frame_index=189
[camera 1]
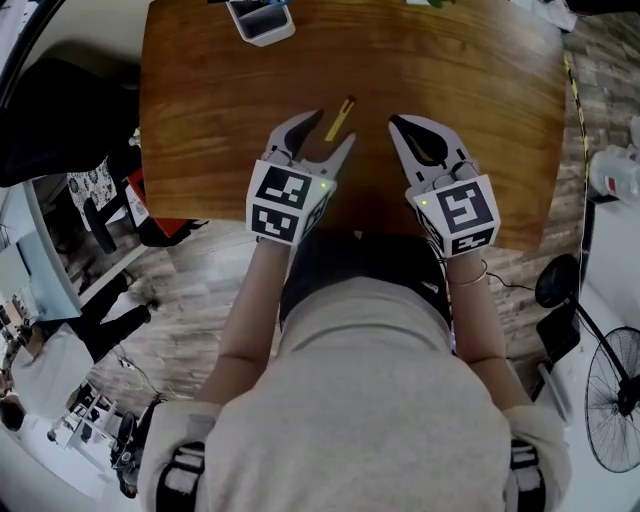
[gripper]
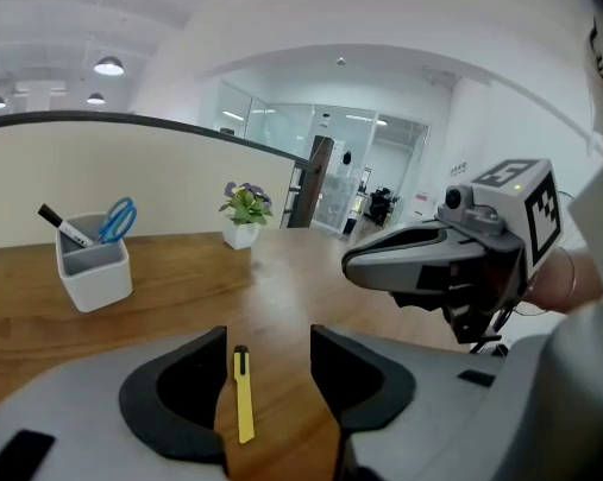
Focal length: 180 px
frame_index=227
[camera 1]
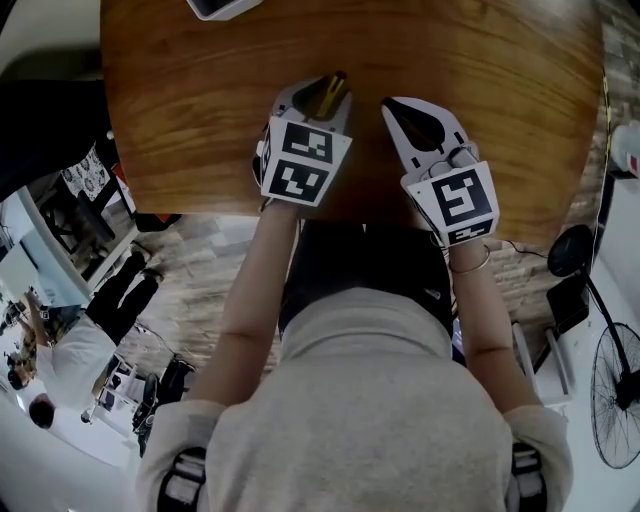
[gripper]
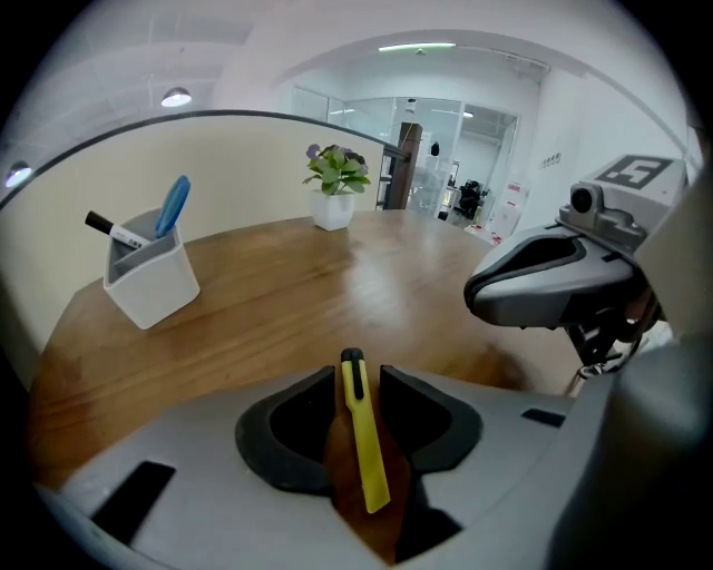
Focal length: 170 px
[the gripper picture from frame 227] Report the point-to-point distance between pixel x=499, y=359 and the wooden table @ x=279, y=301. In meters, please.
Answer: about 0.22 metres
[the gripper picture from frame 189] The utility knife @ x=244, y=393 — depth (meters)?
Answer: about 0.14 metres
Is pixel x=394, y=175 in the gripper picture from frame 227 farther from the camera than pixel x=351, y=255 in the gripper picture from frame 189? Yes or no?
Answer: yes
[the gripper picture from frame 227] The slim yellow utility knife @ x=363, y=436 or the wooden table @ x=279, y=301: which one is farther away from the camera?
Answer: the wooden table
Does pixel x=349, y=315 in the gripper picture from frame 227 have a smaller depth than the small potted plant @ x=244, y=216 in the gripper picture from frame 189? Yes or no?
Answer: yes
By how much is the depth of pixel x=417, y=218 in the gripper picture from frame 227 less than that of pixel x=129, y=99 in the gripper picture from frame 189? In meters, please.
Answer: 2.18 metres
